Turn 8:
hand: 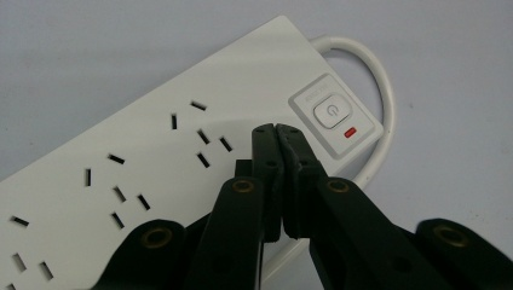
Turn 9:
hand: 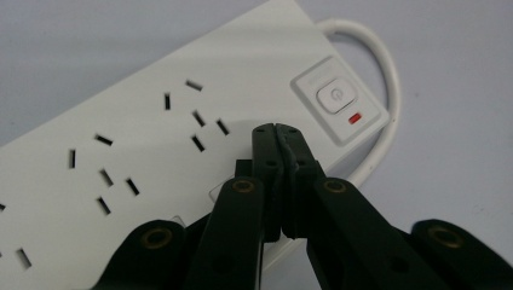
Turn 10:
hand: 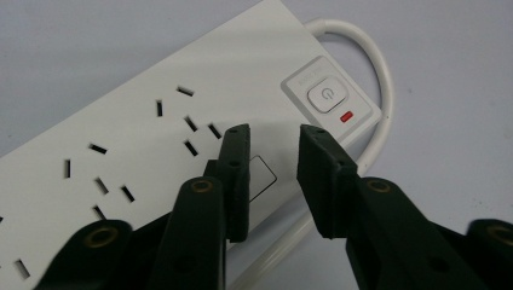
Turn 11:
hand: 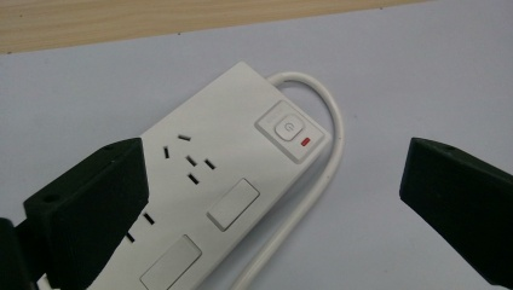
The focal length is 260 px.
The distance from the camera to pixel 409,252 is 16.7 centimeters.
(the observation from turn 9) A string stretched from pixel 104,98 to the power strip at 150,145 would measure 2.9 centimeters.
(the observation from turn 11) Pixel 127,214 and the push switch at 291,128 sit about 10.9 centimeters from each other.
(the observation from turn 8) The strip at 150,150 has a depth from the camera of 11.8 centimeters.
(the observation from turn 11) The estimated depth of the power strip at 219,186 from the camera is 14.8 centimeters.
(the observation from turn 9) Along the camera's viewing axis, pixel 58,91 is 13.2 centimeters out.
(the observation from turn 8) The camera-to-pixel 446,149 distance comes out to 15.7 centimeters.
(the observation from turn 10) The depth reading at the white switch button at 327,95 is 12.0 centimeters.
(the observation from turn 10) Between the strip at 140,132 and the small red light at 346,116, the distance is 9.1 centimeters.
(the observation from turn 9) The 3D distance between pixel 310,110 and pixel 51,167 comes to 10.9 centimeters.
